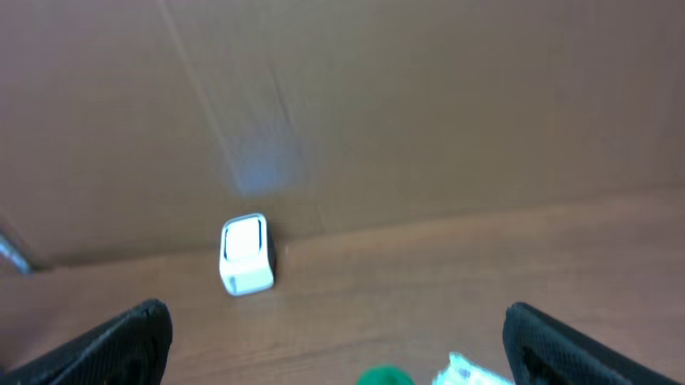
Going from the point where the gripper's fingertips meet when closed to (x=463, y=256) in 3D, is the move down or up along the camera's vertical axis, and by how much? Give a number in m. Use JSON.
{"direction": "down", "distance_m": 0.074}

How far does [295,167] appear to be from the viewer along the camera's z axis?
661mm

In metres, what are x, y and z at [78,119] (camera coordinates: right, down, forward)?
(-0.502, -0.138, 0.662)

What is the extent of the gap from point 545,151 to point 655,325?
291 millimetres

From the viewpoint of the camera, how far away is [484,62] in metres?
0.53

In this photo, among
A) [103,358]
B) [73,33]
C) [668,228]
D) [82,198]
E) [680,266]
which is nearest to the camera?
[103,358]

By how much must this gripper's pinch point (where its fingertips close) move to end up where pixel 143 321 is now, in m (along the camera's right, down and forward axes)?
(-0.047, -0.004, -0.012)

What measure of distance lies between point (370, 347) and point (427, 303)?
0.354 ft

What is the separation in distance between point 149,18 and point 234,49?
14.1 centimetres

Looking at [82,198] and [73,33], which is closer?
[73,33]

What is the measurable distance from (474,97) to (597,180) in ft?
0.91

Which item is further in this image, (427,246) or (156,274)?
(156,274)

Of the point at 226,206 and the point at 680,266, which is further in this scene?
the point at 226,206

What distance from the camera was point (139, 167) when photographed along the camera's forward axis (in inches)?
27.77

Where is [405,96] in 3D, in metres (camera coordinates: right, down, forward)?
(0.107, -0.154, 0.568)

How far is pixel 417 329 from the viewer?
0.48 meters

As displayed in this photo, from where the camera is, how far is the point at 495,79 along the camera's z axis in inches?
21.14

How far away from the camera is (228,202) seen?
2.386 ft

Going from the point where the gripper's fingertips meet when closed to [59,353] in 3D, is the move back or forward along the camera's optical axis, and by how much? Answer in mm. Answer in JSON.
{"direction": "back", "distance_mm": 32}

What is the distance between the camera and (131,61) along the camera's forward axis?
1.927 feet

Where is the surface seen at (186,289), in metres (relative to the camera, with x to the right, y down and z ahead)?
(-0.302, 0.194, 0.683)

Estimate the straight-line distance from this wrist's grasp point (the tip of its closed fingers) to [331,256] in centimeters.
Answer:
57.5

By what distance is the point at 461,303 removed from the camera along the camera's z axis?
0.50 meters

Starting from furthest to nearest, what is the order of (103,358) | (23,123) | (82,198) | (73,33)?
(82,198) → (23,123) → (73,33) → (103,358)

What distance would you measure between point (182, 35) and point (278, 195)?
0.32 meters

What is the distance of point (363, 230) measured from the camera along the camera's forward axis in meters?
0.71

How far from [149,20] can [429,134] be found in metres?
0.49
